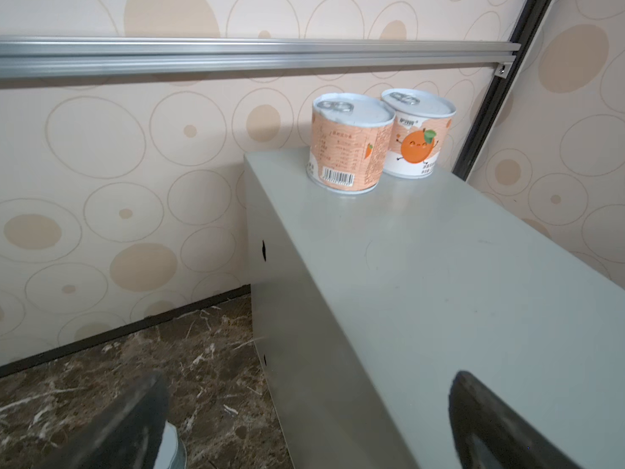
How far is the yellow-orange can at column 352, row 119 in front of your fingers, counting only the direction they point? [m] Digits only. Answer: 0.184
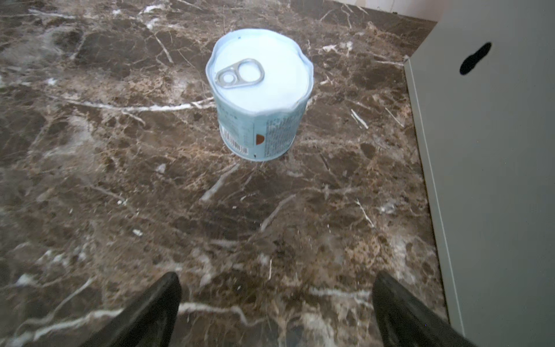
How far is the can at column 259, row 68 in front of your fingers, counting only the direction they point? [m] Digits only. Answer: 0.091
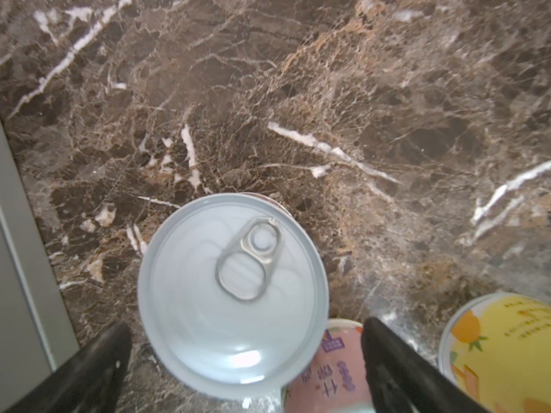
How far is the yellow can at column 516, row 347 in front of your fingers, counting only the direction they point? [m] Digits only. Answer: 0.007
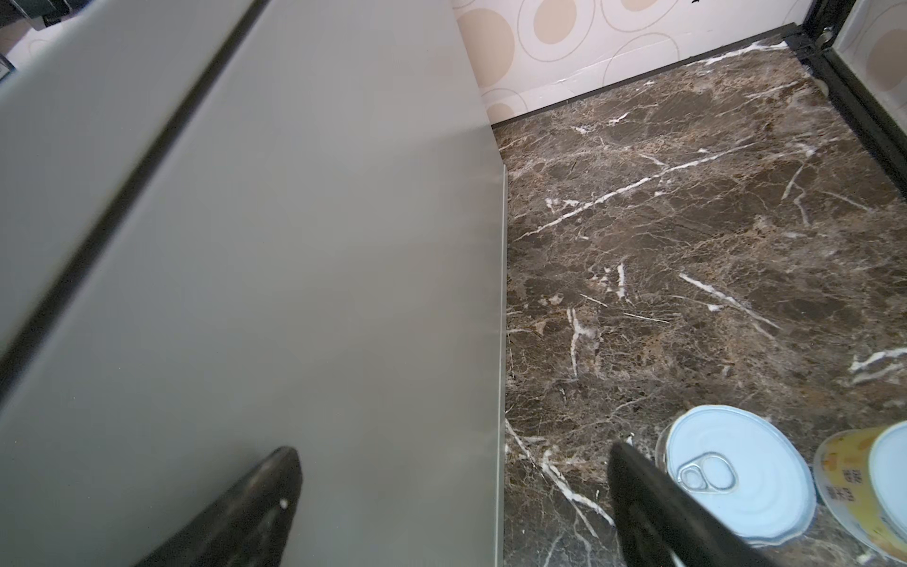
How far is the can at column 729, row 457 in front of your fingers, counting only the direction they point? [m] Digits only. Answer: 0.076
